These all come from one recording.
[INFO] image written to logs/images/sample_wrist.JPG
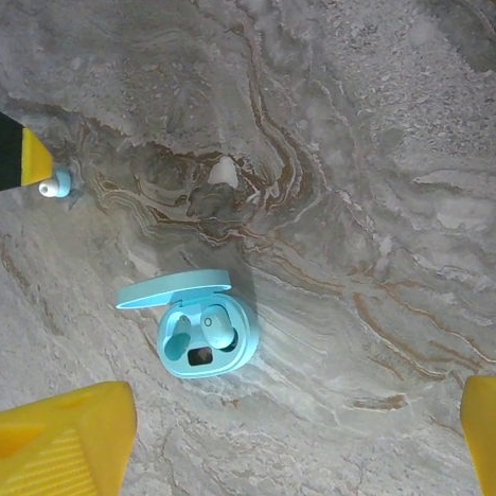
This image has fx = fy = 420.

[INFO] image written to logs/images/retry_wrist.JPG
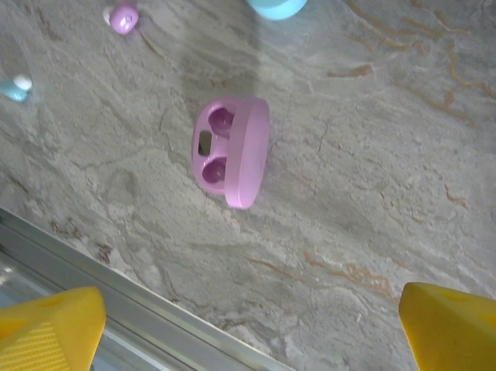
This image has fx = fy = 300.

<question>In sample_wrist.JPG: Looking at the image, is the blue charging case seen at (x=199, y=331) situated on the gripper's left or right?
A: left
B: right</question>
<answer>A: left</answer>
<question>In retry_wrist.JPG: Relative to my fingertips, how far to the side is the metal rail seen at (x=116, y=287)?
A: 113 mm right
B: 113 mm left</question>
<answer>B: 113 mm left</answer>
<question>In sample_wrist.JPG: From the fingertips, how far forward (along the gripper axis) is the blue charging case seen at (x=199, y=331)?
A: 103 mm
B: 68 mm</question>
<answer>A: 103 mm</answer>
